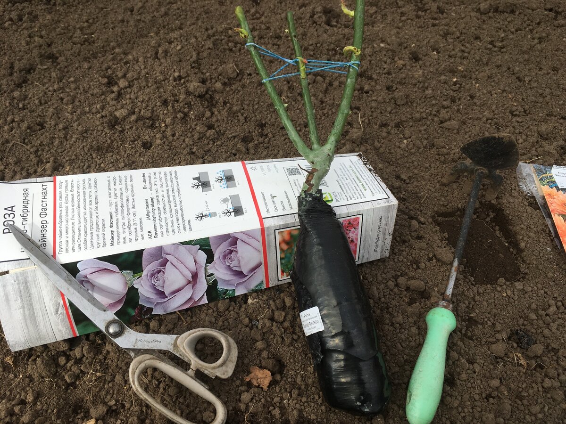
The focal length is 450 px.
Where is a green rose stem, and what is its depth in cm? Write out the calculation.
Position in the image: (303, 85)
Endpoints: (289, 12), (316, 149)
Apparent size = √((316 - 289)² + (149 - 12)²) = 140 px
Real size ≈ 12.7 cm
Depth = focal length · real size / apparent size = 450 · 12.7 / 140 = 40.8 cm
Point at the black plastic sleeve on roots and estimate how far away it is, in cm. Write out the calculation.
Position in the image: (338, 312)
Endpoints: (308, 193), (364, 413)
Apparent size = √((364 - 308)² + (413 - 193)²) = 227 px
Real size ≈ 17.0 cm
Depth = focal length · real size / apparent size = 450 · 17.0 / 227 = 33.7 cm
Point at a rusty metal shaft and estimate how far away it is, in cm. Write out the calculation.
Position in the image: (462, 238)
Endpoints: (444, 307), (480, 167)
Apparent size = √((480 - 444)² + (307 - 167)²) = 145 px
Real size ≈ 13.1 cm
Depth = focal length · real size / apparent size = 450 · 13.1 / 145 = 40.7 cm
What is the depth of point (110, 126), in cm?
48.5
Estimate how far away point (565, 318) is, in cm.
39.1
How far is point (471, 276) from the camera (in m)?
0.415
